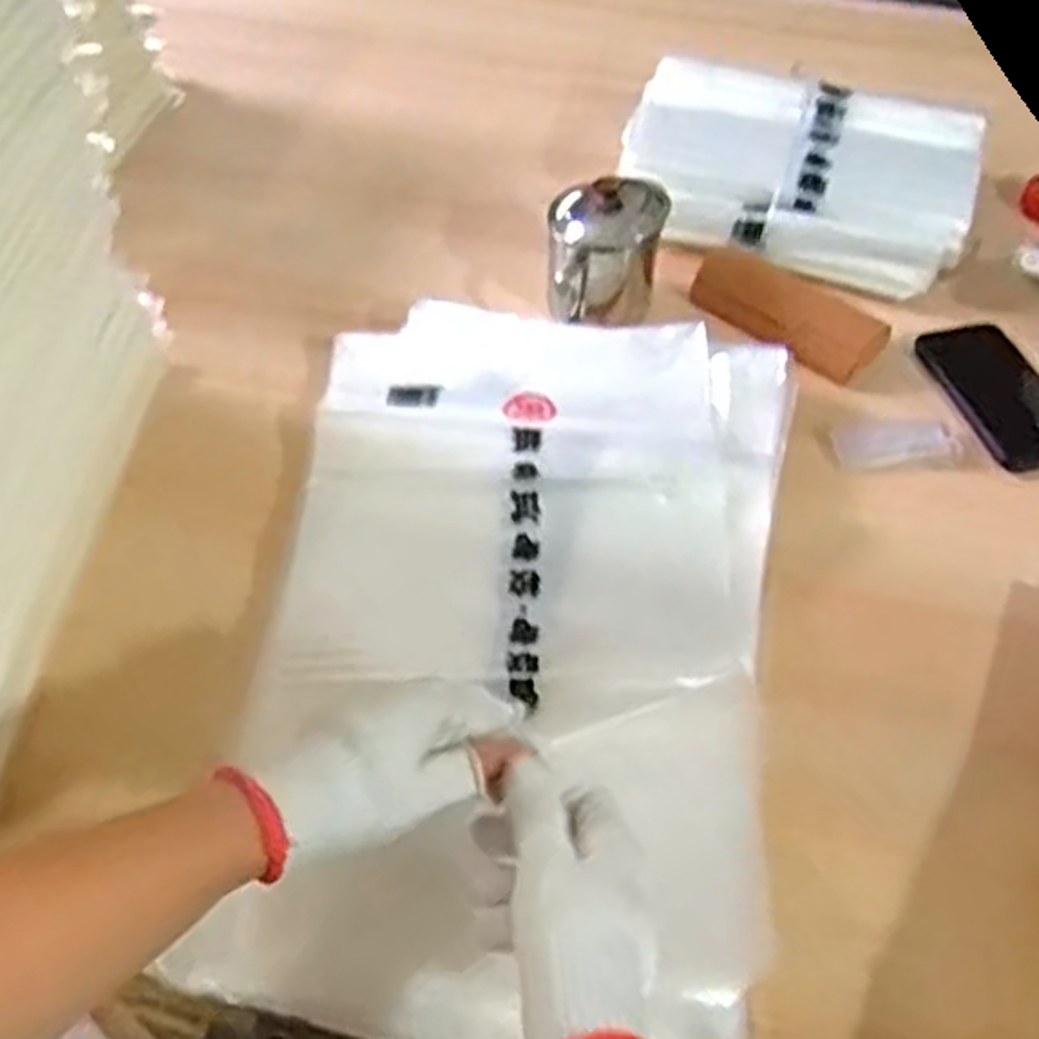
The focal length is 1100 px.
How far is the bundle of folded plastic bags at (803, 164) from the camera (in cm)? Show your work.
Edge pixels: (622, 142), (974, 214)
Real span ≈ 31.9 cm
Span in the image = sqrt((974 - 622)^2 + (214 - 142)^2) = 359 px
Depth = focal length * real span / span in the image = 1100 * 31.9 / 359 = 97.7 cm
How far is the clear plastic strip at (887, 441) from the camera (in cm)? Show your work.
Edge pixels: (830, 446), (960, 439)
Real span ≈ 9.6 cm
Span in the image = sqrt((960 - 830)^2 + (446 - 439)^2) = 130 px
Depth = focal length * real span / span in the image = 1100 * 9.6 / 130 = 81.2 cm
